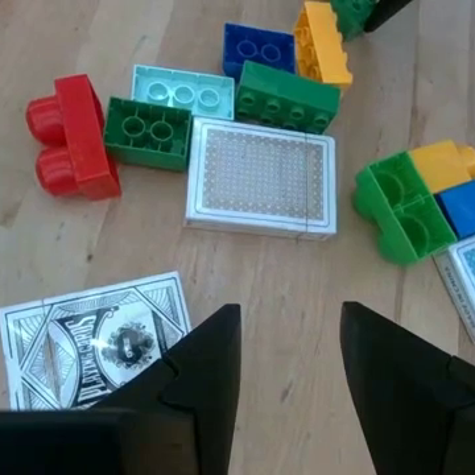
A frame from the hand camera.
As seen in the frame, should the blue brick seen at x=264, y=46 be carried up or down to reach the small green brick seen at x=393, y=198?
down
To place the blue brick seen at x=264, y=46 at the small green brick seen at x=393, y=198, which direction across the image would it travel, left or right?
right
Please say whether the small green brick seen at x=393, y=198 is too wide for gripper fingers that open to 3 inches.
no
